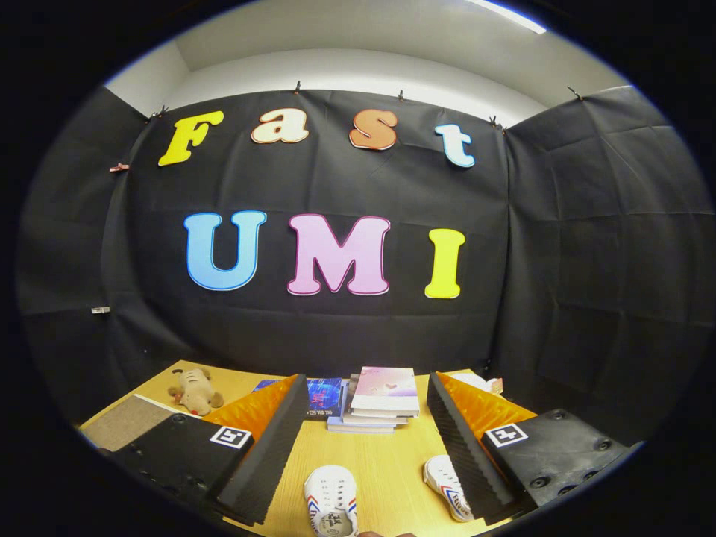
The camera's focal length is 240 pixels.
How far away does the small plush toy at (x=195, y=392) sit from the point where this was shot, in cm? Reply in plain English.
Around 47.7 cm.
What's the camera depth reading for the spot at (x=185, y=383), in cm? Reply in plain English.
Looks like 50.1 cm.
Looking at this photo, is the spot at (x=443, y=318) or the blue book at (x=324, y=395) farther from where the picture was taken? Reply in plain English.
the spot at (x=443, y=318)
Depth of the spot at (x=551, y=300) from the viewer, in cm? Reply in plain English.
Approximately 74.0 cm.
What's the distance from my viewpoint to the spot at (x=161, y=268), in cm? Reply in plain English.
The camera is 78.4 cm from the spot at (x=161, y=268).
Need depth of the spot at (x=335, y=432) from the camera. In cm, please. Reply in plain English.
The depth is 45.5 cm.
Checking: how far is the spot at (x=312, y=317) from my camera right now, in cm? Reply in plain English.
Approximately 84.0 cm.
